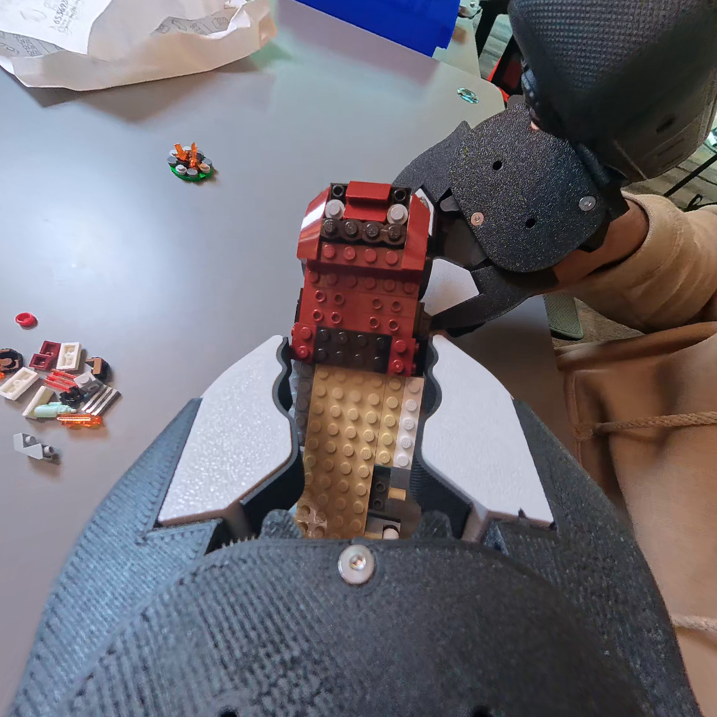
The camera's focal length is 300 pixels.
**Question:** Give me the range from the camera to the point at (563,105).
**Answer:** 6.4 centimetres

**Question:** How far away from the viewer does the point at (286,268) sit?
**Answer:** 23.7 centimetres

**Question:** Estimate, in the real 3D scene, the distance from the point at (187,102) to the point at (563,105).
**Answer:** 35.7 centimetres

**Question:** Tell me how far into the scene the point at (574,323) sits, measured from the camera.
**Answer:** 42.7 centimetres

**Question:** From the camera, how far is the point at (103,456)?
**Answer:** 15.8 centimetres

**Question:** Depth to the point at (196,139), please.
**Answer:** 26.9 centimetres

